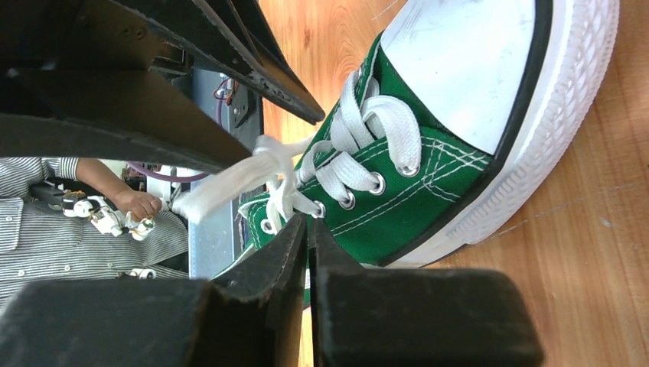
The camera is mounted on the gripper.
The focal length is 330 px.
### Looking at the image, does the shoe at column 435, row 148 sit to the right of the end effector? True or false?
true

